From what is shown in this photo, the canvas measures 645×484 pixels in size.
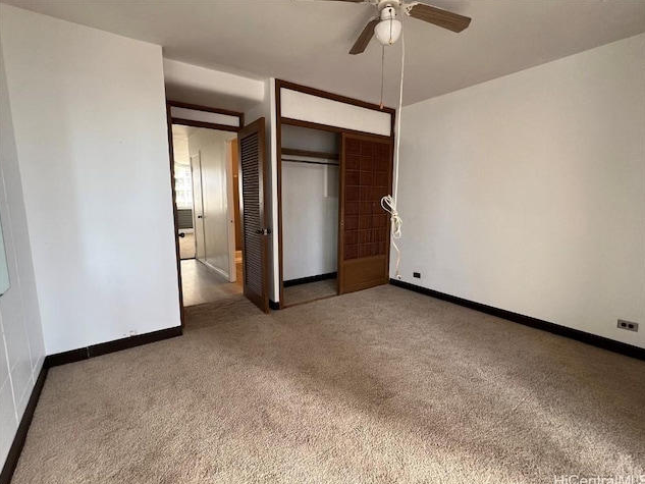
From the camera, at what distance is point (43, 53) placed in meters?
2.11

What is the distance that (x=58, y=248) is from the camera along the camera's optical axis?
7.41 feet

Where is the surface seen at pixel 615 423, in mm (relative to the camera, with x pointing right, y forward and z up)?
(1710, 1735, -1057)

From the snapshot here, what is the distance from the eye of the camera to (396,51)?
2560 mm

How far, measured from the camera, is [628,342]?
2500 millimetres

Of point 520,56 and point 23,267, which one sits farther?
point 520,56

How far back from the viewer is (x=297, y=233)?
4589 millimetres

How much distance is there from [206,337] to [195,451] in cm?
135

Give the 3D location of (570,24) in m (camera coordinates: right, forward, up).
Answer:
(1.82, 2.19, 1.60)

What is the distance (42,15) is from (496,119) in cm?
400

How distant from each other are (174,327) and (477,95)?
4.01m

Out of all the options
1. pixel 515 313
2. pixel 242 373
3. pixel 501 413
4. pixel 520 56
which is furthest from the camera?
pixel 515 313

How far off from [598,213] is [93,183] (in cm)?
422

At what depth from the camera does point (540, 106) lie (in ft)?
9.42

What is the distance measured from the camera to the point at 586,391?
6.65 ft

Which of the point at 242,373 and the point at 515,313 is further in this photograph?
the point at 515,313

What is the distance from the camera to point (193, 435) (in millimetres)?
1639

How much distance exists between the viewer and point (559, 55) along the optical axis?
2647 mm

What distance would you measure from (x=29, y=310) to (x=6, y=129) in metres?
1.19

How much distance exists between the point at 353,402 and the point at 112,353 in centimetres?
207

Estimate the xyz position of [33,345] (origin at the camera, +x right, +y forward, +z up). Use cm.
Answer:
(-195, 199, -70)

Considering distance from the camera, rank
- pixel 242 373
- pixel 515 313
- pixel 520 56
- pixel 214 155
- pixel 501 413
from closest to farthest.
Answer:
pixel 501 413, pixel 242 373, pixel 520 56, pixel 515 313, pixel 214 155

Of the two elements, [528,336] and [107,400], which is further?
[528,336]
